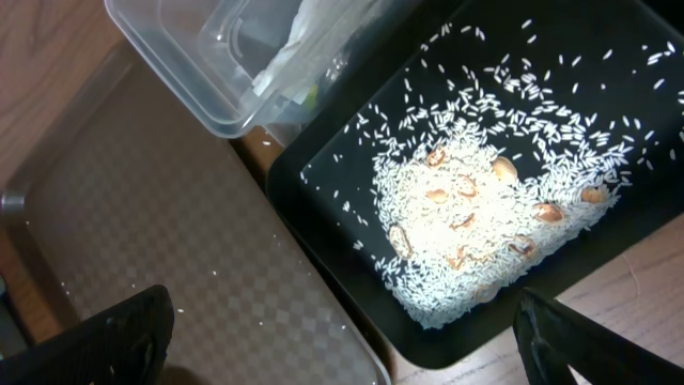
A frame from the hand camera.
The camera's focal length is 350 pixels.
Input: From the camera's viewpoint, is pixel x=620, y=178 closer in than pixel x=203, y=25? Answer yes or no.
Output: yes
Input: I'd like to know which is nearer the camera: pixel x=384, y=172 or pixel x=235, y=201.
Output: pixel x=384, y=172
Input: the depth at pixel x=255, y=131, in centimeters? No need to be exact.
Output: around 30 cm
Input: What distance separates pixel x=252, y=92 from the camera, in centimeters? No need to be exact.
Output: around 28 cm
